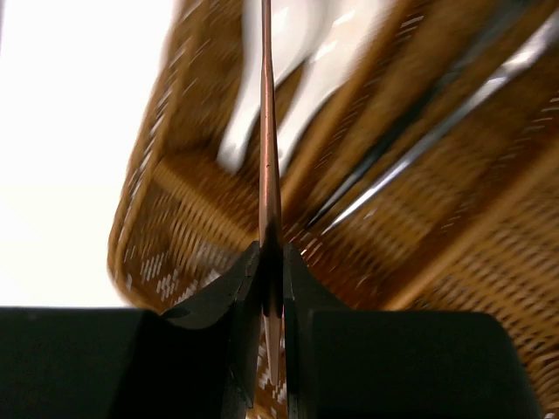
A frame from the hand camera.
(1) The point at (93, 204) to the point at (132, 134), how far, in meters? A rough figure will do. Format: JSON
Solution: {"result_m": 0.10}
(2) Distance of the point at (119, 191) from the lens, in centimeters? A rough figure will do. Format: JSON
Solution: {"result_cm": 34}
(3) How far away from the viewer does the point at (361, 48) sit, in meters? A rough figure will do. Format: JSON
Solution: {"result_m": 0.18}
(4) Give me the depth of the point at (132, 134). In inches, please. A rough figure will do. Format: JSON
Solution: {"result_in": 12}
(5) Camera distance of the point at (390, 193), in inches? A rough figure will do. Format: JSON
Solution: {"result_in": 9}
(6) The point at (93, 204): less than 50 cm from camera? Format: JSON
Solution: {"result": true}
